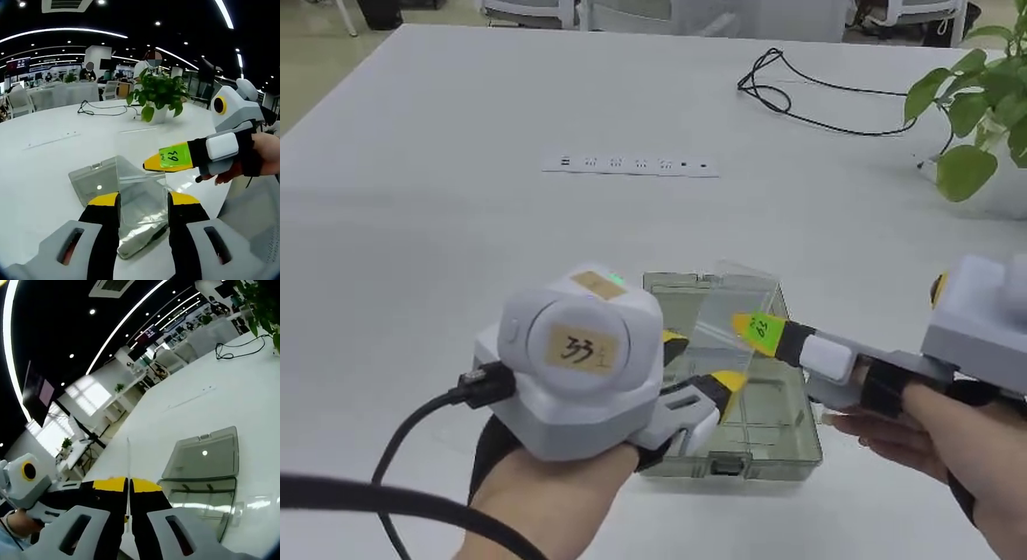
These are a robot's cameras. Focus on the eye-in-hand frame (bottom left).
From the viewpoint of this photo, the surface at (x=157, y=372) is 12 ft away.
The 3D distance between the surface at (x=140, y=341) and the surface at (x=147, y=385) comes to 6 ft.
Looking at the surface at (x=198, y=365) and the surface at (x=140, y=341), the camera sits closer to the surface at (x=198, y=365).
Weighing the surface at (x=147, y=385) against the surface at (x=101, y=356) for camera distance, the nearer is the surface at (x=147, y=385).
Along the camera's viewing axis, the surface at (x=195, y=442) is 1 ft out.
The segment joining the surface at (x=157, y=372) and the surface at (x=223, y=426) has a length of 12 ft.
